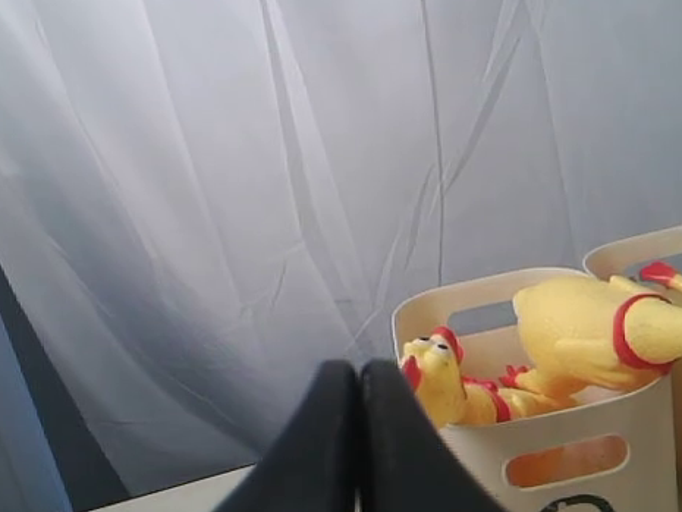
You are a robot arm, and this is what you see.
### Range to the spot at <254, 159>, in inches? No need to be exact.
32 in

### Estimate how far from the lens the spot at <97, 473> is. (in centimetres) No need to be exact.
105 cm

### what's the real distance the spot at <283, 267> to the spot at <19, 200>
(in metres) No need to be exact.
0.32 m

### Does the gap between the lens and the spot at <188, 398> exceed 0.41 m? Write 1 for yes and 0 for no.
1

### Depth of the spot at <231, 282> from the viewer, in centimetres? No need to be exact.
88 cm

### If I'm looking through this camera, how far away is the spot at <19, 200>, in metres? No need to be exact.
0.87 m

